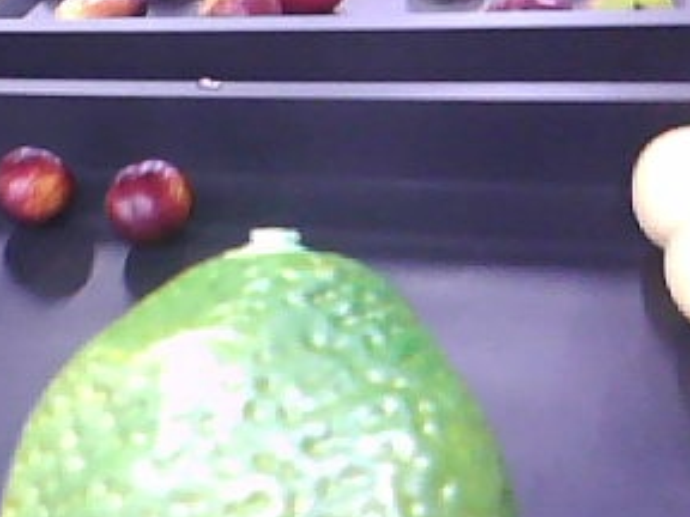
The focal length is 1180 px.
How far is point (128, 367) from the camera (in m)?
0.109
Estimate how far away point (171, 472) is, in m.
0.106
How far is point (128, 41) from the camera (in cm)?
101.6
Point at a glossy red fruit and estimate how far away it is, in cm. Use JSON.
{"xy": [32, 178], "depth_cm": 87.9}
